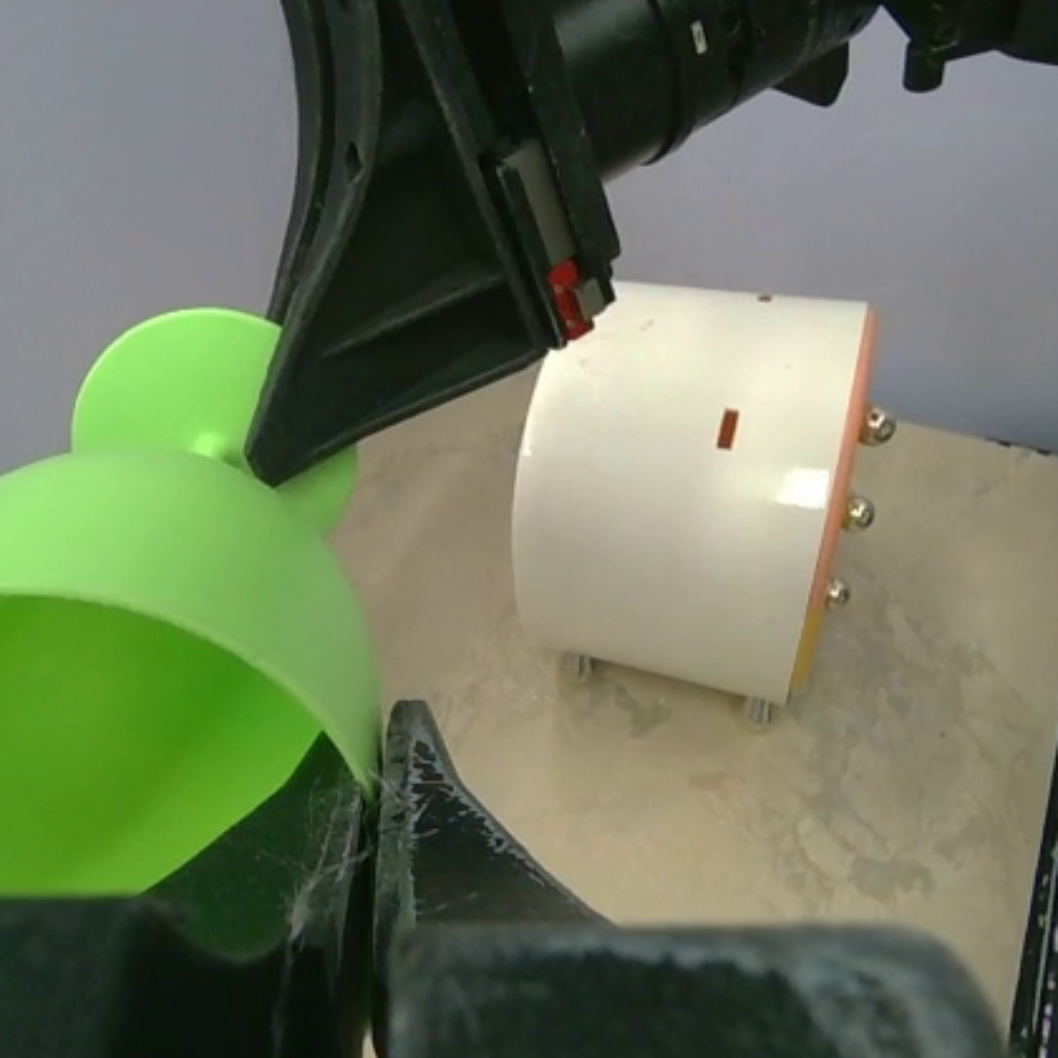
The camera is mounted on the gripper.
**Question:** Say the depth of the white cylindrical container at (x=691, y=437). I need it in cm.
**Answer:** ~51.3 centimeters.

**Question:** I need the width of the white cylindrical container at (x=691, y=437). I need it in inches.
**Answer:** ~6.7 inches.

